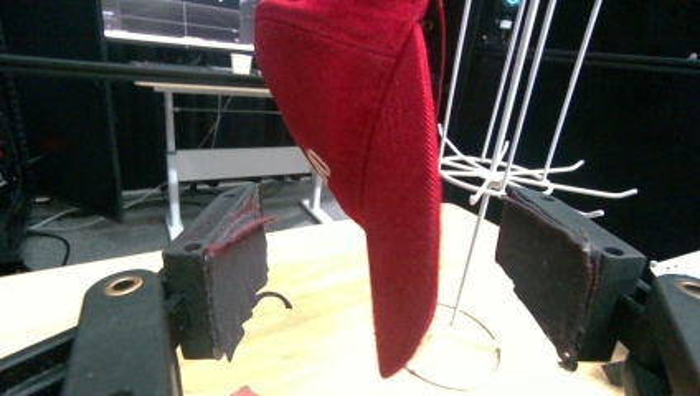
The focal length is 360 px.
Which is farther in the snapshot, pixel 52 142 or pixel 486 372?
pixel 52 142

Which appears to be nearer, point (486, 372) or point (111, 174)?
point (486, 372)

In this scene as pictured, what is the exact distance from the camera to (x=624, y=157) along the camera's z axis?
3.645 feet

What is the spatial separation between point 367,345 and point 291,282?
0.135m

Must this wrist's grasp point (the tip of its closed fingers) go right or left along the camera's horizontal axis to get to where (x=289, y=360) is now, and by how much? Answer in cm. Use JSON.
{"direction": "left", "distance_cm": 6.9}

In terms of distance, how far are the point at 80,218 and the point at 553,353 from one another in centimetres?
190.3

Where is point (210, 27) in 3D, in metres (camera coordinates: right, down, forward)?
(-0.555, -0.681, 1.416)

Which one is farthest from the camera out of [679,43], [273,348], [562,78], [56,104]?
[56,104]

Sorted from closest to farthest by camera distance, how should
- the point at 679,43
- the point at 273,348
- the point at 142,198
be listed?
the point at 273,348 → the point at 679,43 → the point at 142,198

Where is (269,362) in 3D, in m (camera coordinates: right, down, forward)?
(-0.078, 0.159, 0.346)

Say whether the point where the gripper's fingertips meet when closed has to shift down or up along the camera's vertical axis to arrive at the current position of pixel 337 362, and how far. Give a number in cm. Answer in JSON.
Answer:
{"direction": "down", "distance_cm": 16.2}

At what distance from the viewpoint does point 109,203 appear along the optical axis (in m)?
1.451

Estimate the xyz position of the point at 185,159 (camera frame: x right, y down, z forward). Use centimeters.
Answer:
(-72.2, -17.2, 156.8)

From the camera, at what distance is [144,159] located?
186.2 centimetres

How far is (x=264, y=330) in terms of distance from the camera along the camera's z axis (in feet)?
1.258

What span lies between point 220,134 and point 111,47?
576 millimetres

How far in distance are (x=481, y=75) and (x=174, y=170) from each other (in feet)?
4.423

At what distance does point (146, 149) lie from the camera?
6.054 ft

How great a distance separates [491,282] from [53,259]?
1545 millimetres

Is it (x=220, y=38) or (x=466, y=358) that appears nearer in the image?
(x=466, y=358)

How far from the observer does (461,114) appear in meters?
1.552

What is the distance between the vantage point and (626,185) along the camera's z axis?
1115 mm

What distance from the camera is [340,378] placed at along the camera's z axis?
34.0cm

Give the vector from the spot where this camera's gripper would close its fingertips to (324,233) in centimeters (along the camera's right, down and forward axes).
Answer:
(-5.3, 5.8, 49.7)

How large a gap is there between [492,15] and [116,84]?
5.535 ft

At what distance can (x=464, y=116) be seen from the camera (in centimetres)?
154.7

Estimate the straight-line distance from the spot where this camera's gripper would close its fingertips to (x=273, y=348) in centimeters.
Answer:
30.5
